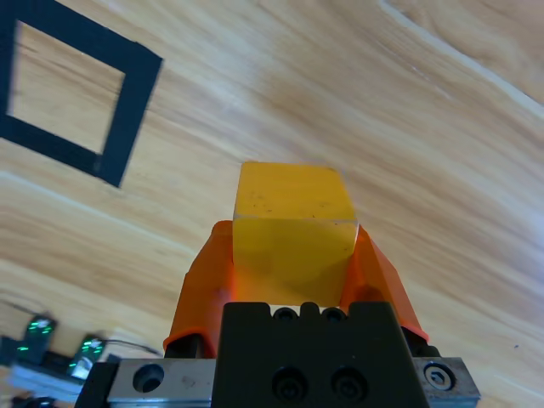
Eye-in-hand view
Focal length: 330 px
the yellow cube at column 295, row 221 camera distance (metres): 0.11
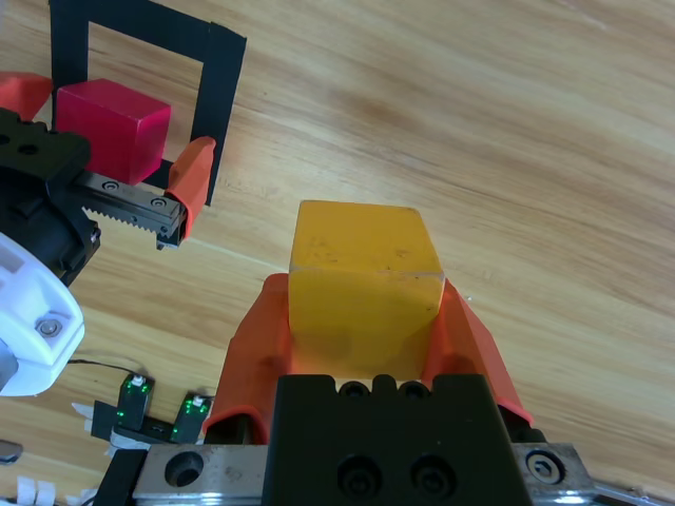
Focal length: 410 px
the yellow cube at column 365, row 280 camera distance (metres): 0.12
